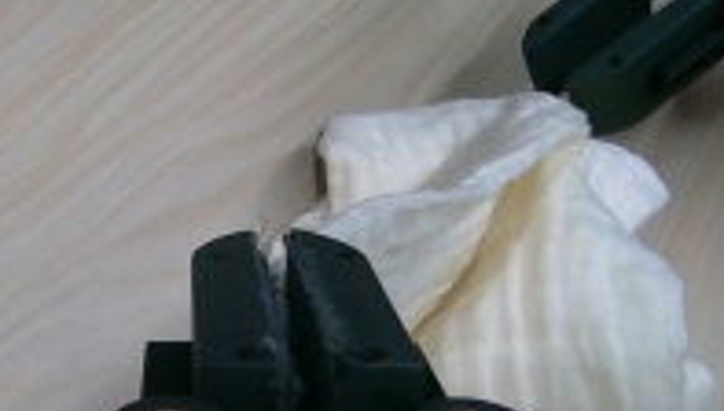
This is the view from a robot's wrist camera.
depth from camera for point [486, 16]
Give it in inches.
13.1
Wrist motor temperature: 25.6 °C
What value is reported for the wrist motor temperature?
25.6 °C
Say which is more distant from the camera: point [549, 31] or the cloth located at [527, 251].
point [549, 31]
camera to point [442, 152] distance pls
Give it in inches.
8.8
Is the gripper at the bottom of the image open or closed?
The gripper appears to be closed or nearly closed.
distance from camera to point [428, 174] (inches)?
8.7
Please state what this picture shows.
The picture shows a crumpled, cream-coloured cloth on a pale wood-grain surface, with dark gripper jaws in the foreground and another pair of dark jaws at the upper right.
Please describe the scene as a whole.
A crumpled, off-white cloth with soft folds lies on a light surface with a wood-grain pattern. Dark gripper jaws extend into view from the bottom edge, near the cloth. A second dark, two-pronged device resembling another gripper reaches in from the upper right corner.
